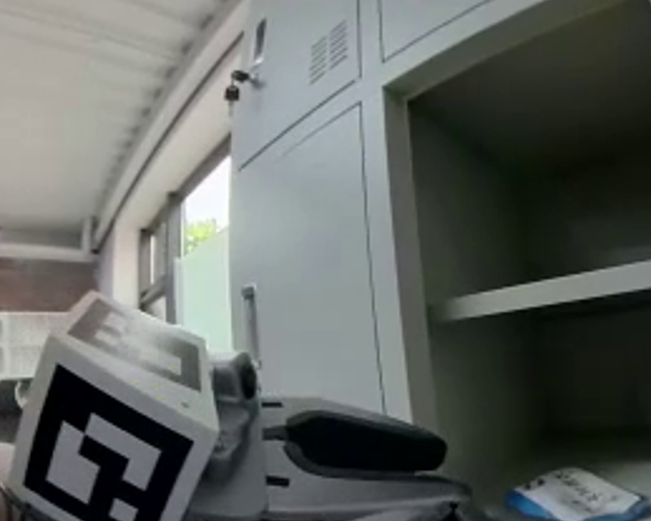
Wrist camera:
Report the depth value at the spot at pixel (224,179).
Its depth is about 258.0 cm.
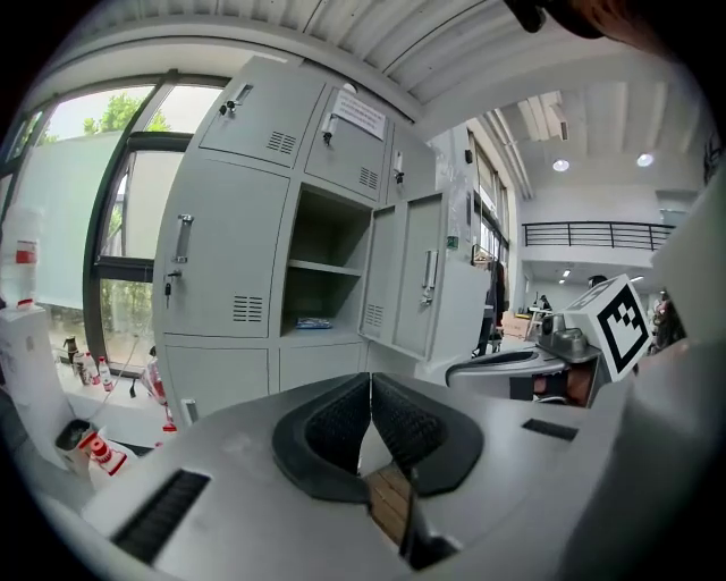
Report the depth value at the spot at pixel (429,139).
Its depth is about 132.6 cm.
